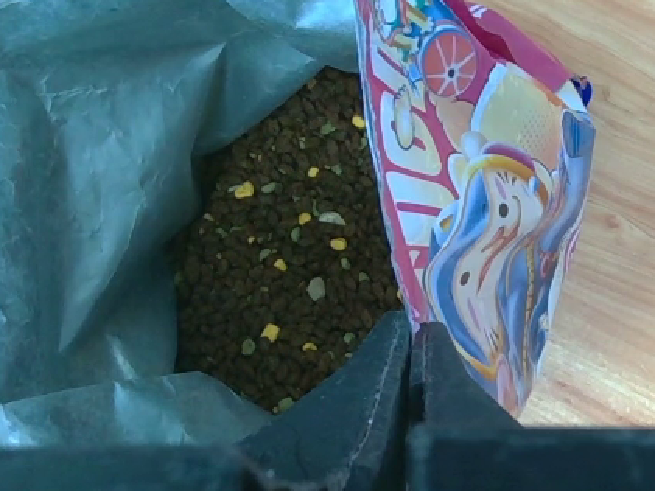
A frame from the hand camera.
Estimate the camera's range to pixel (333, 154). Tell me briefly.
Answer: The distance from the camera to pixel (333, 154) is 14 inches.
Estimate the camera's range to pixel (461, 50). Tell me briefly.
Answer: The distance from the camera to pixel (461, 50) is 8 inches.
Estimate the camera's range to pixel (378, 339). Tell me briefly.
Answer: The distance from the camera to pixel (378, 339) is 5 inches.
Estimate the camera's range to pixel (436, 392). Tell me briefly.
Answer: The distance from the camera to pixel (436, 392) is 4 inches.
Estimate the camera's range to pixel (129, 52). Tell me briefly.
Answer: The distance from the camera to pixel (129, 52) is 10 inches.
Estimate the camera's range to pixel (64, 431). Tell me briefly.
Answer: The distance from the camera to pixel (64, 431) is 9 inches.
